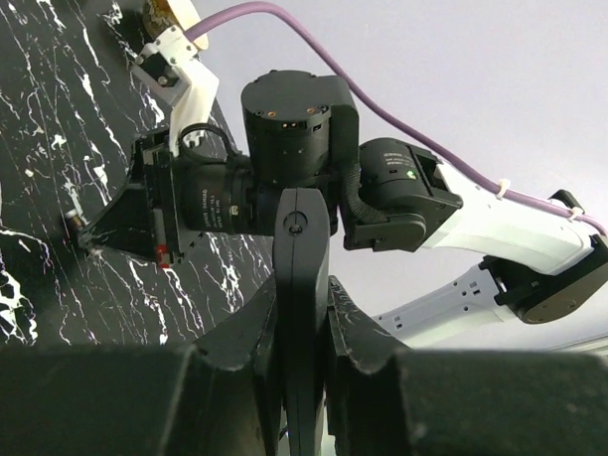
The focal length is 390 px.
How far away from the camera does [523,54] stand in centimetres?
72.3

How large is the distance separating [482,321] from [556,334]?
48.0 cm

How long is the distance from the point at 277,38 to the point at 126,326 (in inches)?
26.88

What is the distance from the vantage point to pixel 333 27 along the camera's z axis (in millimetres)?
790

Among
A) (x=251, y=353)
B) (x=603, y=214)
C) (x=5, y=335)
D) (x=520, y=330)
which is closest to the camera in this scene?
(x=251, y=353)

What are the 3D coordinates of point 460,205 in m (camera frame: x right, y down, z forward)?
(0.115, -0.017, 0.282)

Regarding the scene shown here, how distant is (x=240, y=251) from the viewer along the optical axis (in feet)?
2.061

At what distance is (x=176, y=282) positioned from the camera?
0.439 meters

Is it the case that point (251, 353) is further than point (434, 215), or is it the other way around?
point (434, 215)

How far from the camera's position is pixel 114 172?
40.8 centimetres

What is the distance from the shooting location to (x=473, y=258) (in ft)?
2.636

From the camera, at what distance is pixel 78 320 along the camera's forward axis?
30.3 centimetres

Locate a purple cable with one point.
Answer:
(253, 7)

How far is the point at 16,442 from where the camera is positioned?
2.9cm

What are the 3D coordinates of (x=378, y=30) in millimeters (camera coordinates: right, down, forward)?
(148, -396, 773)

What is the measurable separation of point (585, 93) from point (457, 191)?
0.622m

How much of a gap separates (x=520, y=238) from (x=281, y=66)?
645mm

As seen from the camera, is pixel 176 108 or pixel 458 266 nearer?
pixel 176 108
